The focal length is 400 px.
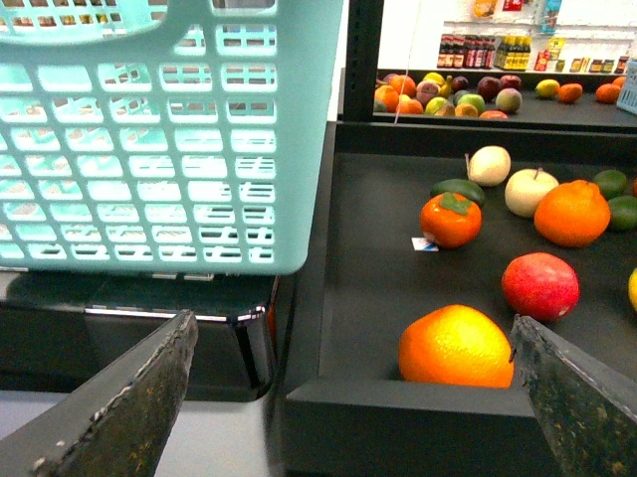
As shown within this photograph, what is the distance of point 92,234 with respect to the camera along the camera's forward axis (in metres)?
0.234

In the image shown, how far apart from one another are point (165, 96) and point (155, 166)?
0.053m

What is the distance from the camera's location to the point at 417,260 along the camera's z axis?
0.572 m

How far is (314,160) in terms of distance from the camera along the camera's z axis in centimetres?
20.4

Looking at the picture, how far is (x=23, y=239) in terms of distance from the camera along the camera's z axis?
8.96 inches

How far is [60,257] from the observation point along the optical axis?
238 mm

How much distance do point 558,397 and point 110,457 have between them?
0.288ft

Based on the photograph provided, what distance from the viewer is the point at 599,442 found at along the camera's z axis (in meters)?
0.073

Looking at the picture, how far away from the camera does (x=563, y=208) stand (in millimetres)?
575

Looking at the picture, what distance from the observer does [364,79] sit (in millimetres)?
923

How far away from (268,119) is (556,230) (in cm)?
55.2

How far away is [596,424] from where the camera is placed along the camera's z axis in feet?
0.241

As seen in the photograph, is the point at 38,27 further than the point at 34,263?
Yes

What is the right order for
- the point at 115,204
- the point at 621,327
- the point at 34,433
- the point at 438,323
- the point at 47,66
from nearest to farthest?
the point at 34,433 → the point at 47,66 → the point at 115,204 → the point at 438,323 → the point at 621,327

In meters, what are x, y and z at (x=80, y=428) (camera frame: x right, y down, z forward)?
(-0.037, 0.029, 0.061)

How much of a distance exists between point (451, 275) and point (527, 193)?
231 millimetres

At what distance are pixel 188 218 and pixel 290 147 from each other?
0.073m

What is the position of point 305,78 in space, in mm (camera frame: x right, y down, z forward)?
(-5, -70, 169)

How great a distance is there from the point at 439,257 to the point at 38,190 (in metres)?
0.499

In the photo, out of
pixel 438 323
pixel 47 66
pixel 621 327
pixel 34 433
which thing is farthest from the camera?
pixel 621 327

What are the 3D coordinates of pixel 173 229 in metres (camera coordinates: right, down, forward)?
(-0.087, -0.008, 0.241)
